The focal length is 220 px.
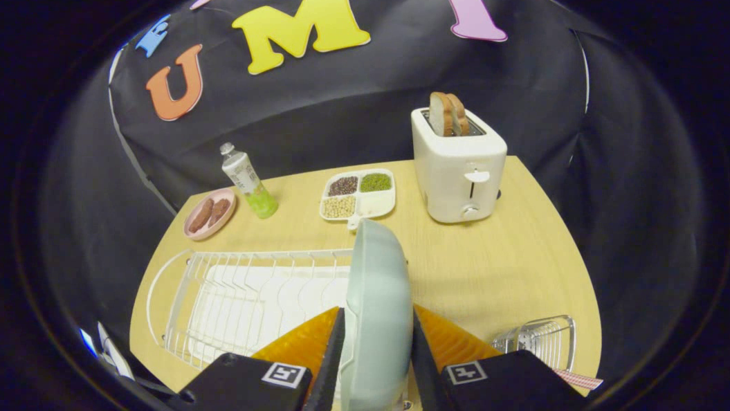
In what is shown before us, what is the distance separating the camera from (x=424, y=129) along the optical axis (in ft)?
1.105

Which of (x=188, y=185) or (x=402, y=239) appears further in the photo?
(x=188, y=185)

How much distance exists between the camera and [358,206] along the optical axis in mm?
458

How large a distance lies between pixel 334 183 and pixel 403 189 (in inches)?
6.66

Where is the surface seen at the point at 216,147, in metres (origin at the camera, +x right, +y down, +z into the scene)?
(-0.510, -0.242, 0.613)

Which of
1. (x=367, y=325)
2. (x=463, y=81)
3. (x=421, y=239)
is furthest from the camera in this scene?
(x=463, y=81)

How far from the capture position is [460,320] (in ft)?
0.799

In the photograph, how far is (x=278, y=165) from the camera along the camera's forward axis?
2.231 feet

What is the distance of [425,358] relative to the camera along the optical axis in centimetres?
7.8

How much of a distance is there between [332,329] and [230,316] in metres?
0.313

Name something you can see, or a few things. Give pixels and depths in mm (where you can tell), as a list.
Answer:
- small wire basket (542, 338)
- pale blue-green ceramic plate (378, 300)
- white wire dish rack (252, 300)
- white toaster (459, 169): 295 mm

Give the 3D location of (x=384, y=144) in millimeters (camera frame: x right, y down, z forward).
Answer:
(54, -202, 624)

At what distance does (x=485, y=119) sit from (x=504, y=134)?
90 mm

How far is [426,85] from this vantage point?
0.488 metres

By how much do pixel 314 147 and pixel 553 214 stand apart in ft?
2.151

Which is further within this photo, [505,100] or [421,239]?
[505,100]

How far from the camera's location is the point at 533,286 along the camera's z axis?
244mm

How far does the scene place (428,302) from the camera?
0.278m
